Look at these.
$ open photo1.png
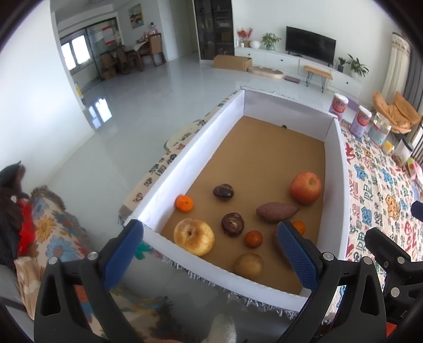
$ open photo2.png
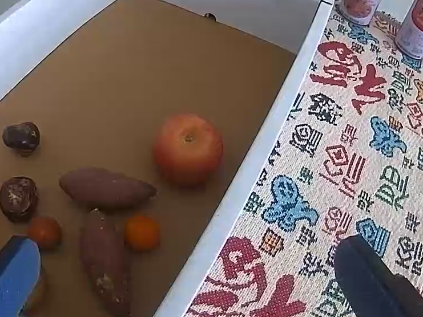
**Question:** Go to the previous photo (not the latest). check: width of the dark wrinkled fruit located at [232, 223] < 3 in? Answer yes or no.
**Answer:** Yes.

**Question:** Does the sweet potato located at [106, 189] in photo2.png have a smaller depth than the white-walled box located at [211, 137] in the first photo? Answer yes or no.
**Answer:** Yes.

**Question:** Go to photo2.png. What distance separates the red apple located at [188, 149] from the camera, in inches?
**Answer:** Roughly 12.5 in.

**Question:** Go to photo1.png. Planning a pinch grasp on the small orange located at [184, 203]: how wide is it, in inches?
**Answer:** Roughly 1.5 in.

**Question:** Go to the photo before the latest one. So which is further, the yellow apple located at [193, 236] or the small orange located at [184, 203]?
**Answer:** The small orange.

